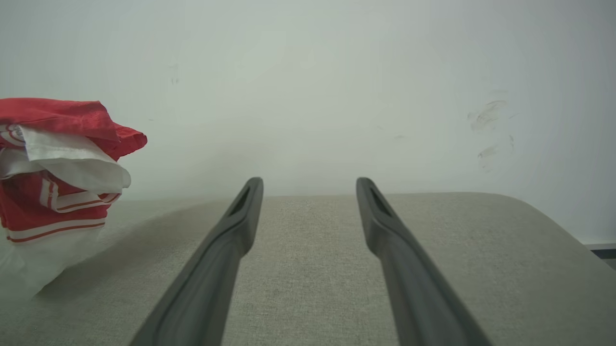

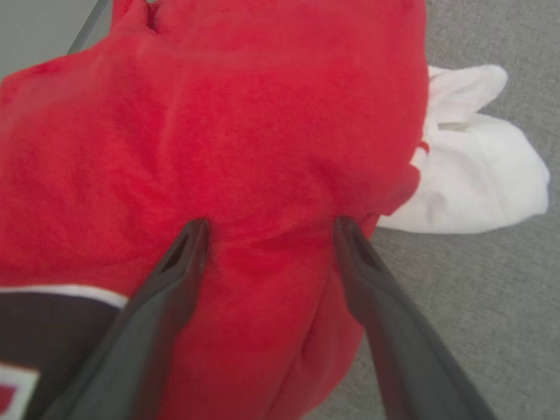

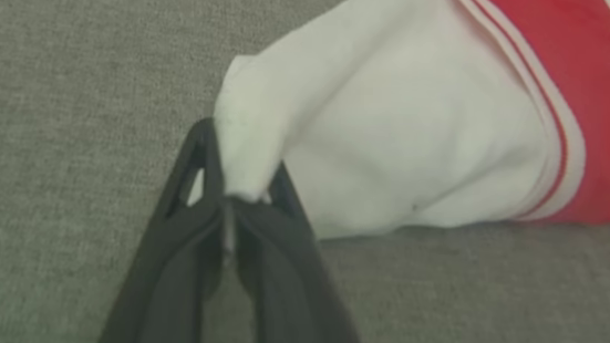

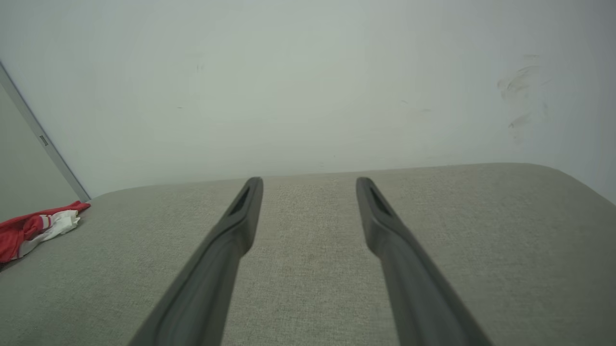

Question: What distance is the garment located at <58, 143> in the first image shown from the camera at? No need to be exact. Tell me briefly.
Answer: Somewhere near 9 in.

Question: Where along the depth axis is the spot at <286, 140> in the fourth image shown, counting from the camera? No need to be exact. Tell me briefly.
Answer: Depth: 26 in.

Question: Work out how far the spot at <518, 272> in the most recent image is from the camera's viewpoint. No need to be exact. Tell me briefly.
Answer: It's roughly 9 in from the lens.

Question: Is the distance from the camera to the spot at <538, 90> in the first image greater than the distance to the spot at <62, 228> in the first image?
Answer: Yes

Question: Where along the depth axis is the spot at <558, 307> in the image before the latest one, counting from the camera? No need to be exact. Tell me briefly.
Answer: The spot at <558, 307> in the image before the latest one sits about 7 in away.

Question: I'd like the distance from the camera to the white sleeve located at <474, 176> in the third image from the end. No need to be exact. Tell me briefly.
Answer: 5 in, roughly.

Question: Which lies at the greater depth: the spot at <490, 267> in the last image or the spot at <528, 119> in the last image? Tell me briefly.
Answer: Probably the spot at <528, 119> in the last image.

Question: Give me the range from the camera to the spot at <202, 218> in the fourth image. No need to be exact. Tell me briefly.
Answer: Roughly 16 in.

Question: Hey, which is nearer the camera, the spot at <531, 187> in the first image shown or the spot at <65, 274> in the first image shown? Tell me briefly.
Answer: The spot at <65, 274> in the first image shown is the nearer one.

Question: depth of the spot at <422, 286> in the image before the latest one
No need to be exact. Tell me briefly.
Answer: Somewhere near 7 in.

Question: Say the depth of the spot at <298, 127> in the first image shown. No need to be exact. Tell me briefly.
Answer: The camera is 23 in from the spot at <298, 127> in the first image shown.

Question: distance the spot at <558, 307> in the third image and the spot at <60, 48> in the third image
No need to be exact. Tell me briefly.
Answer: Roughly 7 in in a straight line.

